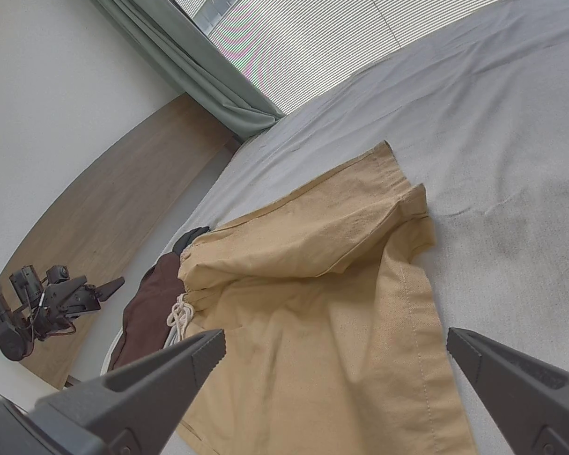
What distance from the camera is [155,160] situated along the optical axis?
3.631 ft

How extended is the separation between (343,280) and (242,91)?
4.152 feet

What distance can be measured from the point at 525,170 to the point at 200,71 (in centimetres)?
141.3

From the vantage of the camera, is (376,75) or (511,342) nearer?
(511,342)

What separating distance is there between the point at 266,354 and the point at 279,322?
0.037 meters

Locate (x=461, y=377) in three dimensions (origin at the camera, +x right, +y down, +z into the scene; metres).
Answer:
(0.105, 0.098, 0.113)

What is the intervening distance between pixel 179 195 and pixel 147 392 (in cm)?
121.1

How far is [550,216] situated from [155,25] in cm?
163.4

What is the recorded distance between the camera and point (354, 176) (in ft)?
1.136

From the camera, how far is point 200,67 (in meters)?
1.119

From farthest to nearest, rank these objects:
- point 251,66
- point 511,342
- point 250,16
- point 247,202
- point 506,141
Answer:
point 251,66
point 250,16
point 247,202
point 506,141
point 511,342

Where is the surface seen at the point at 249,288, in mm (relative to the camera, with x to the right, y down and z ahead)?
(-48, 82, 328)

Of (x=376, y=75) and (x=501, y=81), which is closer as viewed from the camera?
(x=501, y=81)

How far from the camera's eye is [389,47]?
2.871 ft

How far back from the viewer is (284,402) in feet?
0.643

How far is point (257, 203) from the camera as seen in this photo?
22.71 inches

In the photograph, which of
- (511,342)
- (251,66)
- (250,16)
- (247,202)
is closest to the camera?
(511,342)

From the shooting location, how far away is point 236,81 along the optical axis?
3.797 feet

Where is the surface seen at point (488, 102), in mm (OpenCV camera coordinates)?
(268, -169, 228)

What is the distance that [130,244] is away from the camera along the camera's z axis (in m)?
0.951

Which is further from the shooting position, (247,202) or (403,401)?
(247,202)

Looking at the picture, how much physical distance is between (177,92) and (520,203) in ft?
5.334

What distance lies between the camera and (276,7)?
0.894 m
